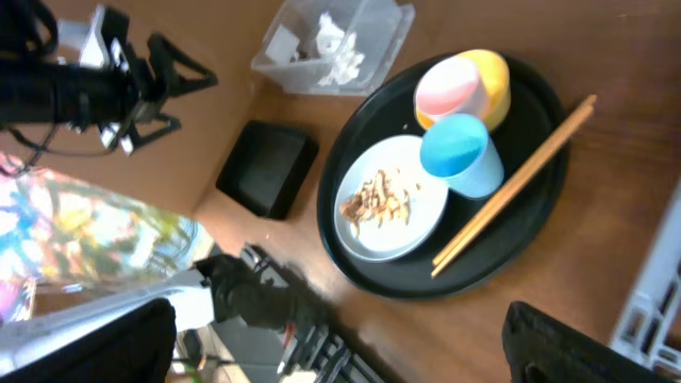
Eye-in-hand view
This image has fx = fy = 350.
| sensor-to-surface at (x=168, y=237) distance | 188.0 centimeters |
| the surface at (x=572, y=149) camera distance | 36.3 centimeters |
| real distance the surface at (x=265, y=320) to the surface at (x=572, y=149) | 42.1 centimeters |
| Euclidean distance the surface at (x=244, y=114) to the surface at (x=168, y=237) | 124.4 centimeters |
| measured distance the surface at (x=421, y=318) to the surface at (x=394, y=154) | 23.3 centimeters |
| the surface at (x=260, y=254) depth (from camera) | 65.4 centimeters |
